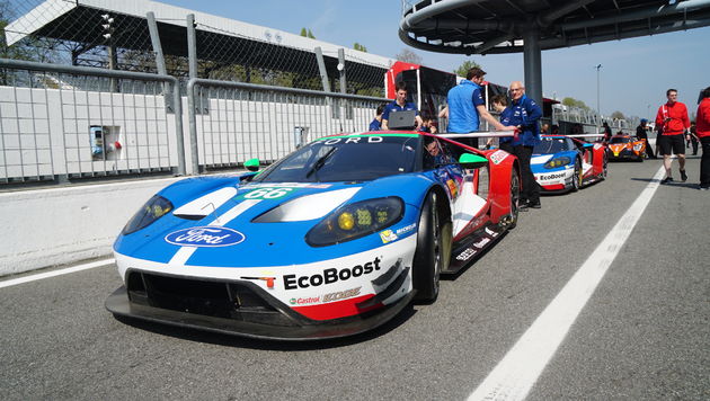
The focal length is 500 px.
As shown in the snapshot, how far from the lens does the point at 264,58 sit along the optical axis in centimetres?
1248

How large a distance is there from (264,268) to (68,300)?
6.09 ft

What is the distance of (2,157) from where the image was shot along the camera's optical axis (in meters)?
4.23

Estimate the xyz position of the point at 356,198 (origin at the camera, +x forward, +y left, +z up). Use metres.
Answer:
(2.69, -0.01, 0.01)

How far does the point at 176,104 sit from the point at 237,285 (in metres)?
3.79

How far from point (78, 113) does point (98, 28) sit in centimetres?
786

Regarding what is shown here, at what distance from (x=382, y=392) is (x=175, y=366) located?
94cm

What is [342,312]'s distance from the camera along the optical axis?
92.5 inches

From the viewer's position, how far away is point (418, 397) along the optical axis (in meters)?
1.91

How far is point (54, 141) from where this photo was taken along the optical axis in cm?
457

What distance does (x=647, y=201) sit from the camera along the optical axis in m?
7.29

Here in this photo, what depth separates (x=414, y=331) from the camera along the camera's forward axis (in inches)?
102

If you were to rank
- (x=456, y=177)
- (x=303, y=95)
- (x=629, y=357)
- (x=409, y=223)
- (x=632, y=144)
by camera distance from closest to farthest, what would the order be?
(x=629, y=357) < (x=409, y=223) < (x=456, y=177) < (x=303, y=95) < (x=632, y=144)

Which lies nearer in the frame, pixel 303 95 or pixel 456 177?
pixel 456 177

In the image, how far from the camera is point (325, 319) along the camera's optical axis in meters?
2.32

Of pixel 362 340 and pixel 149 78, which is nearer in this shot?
pixel 362 340

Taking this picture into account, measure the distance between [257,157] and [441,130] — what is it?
20.5 ft

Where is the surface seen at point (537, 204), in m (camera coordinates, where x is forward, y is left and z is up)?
(6.98, -2.52, -0.05)

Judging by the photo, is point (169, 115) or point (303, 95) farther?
point (303, 95)

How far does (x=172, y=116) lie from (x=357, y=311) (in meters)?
3.99

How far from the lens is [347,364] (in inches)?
87.4

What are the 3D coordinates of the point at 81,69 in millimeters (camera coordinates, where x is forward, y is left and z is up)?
(4648, 2518, 1210)

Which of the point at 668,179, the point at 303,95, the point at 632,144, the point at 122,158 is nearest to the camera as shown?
the point at 122,158
